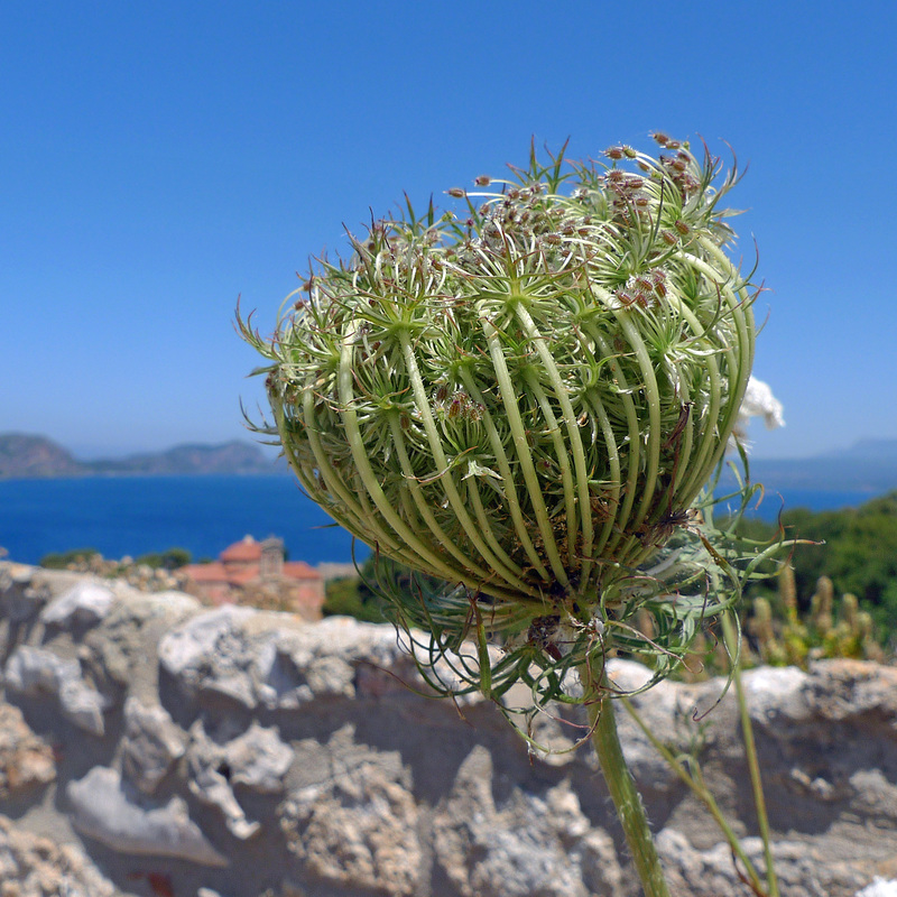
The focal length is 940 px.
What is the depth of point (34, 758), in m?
1.36
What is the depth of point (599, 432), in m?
0.65
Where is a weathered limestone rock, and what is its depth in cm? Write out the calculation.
Position in the image: (136, 821)
Endpoints: (65, 789), (227, 861)
Apparent span = sqrt((227 - 65)**2 + (861 - 789)**2) = 177 px
Physical span ~ 24.0 cm
Distance from the camera = focal length * physical span / apparent span = 940 * 24.0 / 177 = 127.5 cm
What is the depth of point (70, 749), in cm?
136.5
